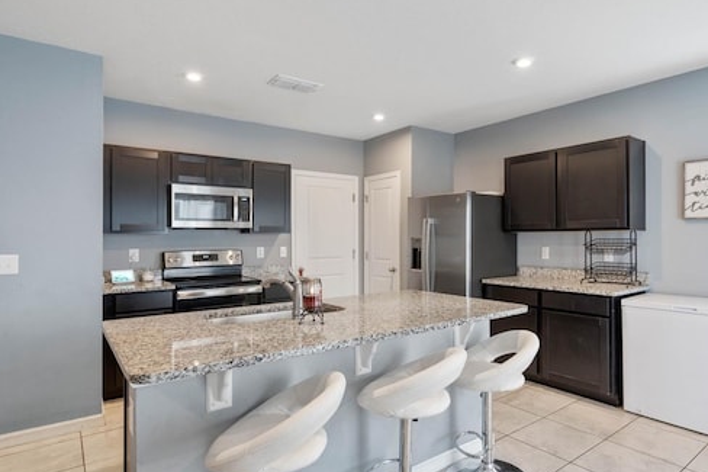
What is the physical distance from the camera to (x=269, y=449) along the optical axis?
4.36 ft

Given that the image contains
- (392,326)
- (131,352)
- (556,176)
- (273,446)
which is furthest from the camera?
(556,176)

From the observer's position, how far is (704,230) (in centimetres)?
311

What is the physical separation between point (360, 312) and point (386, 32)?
1.75 metres

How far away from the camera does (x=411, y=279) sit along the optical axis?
15.9 ft

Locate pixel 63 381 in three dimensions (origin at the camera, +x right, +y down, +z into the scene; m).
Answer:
(-1.95, 0.98, 3.12)

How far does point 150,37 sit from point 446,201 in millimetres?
2805

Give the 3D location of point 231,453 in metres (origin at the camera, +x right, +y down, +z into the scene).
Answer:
(-0.37, 0.67, 1.36)

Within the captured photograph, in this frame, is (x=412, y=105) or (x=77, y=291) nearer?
(x=77, y=291)

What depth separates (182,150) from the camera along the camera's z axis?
4.53 m

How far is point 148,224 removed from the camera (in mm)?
4038

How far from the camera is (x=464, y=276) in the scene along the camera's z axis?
4142 mm

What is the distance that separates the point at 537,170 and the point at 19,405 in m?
4.37

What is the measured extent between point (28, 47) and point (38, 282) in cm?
152

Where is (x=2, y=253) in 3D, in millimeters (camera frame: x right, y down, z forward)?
(-2196, 112, 2957)

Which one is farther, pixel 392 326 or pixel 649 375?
pixel 649 375

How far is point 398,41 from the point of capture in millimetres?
2848

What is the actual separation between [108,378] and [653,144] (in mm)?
4856

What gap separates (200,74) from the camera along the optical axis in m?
3.55

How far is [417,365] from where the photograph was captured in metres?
2.06

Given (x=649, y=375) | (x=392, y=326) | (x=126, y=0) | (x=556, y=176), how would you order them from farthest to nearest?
1. (x=556, y=176)
2. (x=649, y=375)
3. (x=126, y=0)
4. (x=392, y=326)

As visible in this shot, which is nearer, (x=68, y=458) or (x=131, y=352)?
(x=131, y=352)

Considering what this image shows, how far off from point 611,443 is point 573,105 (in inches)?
117
